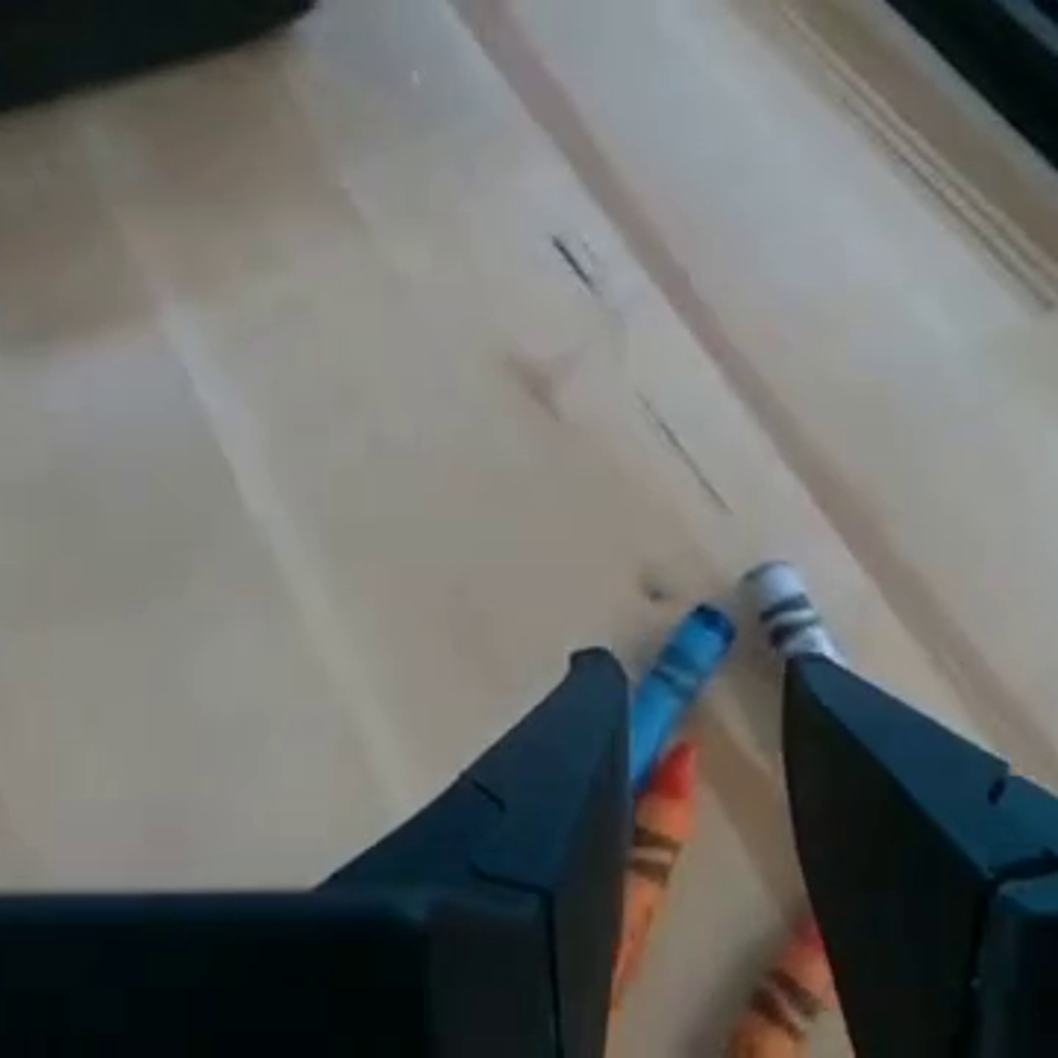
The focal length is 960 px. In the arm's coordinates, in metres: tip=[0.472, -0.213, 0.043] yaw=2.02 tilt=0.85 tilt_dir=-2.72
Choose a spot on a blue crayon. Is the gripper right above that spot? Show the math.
Blue crayon: at (692, 650)
Spot straight below the gripper: (688, 776)
Offset right in the picture ≈ 0.002 m
Offset up in the picture ≈ 0.019 m
Picture right, in the arm's axes = (cos(yaw), sin(yaw)) = (cos(2.02), sin(2.02)) = (-0.434, 0.901)
Picture up, in the arm's axes = (-sin(yaw), cos(yaw)) = (-0.901, -0.434)
Move = offset right * picture right + offset up * picture up = 0.002 * (-0.434, 0.901) + 0.019 * (-0.901, -0.434) = (-0.018, -0.006) m
Goal = tip + move = (0.472, -0.213) + (-0.018, -0.006) = (0.454, -0.219) m
Length of the move = sqrt((-0.018)^2 + (-0.006)^2) = 0.019 m
Lined up (within 0.02 m)? 0.019 < 0.02, so yes
